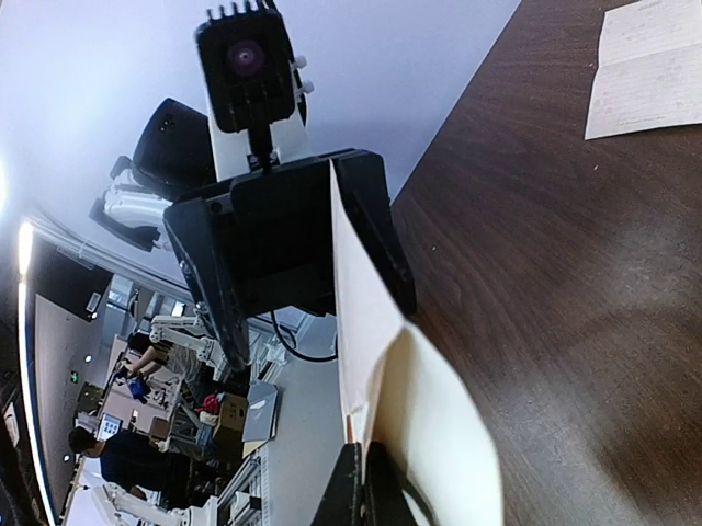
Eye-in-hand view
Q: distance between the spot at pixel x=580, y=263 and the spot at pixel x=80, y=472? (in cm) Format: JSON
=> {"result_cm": 368.9}
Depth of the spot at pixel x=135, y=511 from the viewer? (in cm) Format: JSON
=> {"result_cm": 67.3}
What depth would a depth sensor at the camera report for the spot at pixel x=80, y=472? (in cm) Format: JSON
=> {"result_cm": 221.4}
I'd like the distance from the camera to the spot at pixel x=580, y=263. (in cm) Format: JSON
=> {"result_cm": 28.0}
